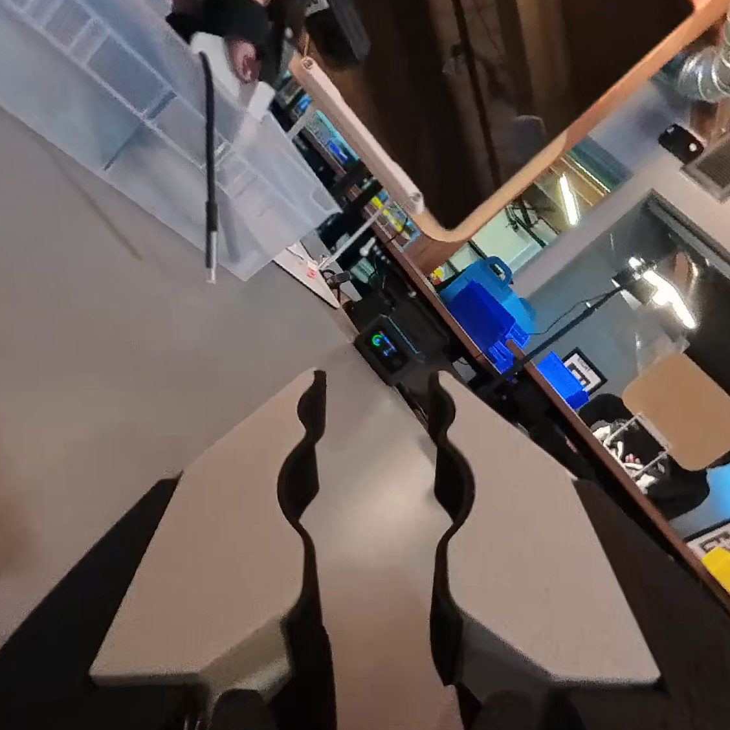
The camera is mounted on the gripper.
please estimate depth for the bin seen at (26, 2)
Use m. 0.300 m
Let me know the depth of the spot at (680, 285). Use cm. 391.4 cm
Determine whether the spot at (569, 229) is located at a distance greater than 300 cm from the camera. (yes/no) yes
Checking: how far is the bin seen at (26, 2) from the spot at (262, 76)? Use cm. 14.0 cm
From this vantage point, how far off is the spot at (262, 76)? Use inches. 15.5 in
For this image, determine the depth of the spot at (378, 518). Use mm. 336 mm
